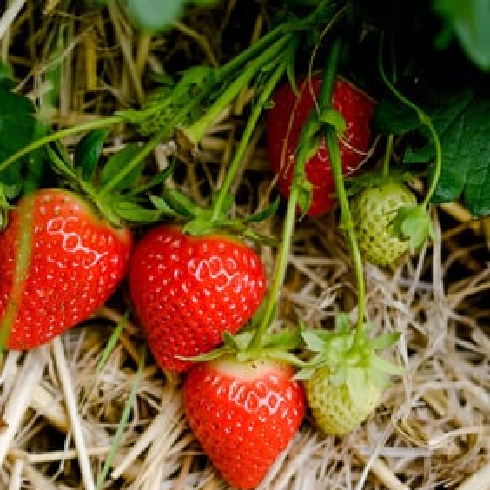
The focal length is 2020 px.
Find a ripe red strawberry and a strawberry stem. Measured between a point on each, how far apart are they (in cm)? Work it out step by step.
Ripe red strawberry: pixel (54, 266), depth ≈ 50.9 cm
Strawberry stem: pixel (339, 183), depth ≈ 50.2 cm
Offset across the image ≈ 7.4 cm
Depth offset = 50.9 - 50.2 = 0.7 cm
Total distance = √(offset across the image² + depth offset²) = √(7.4² + 0.7²) = 7.4 cm
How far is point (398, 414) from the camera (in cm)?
53.7
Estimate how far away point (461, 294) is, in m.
0.550
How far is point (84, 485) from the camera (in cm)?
53.1
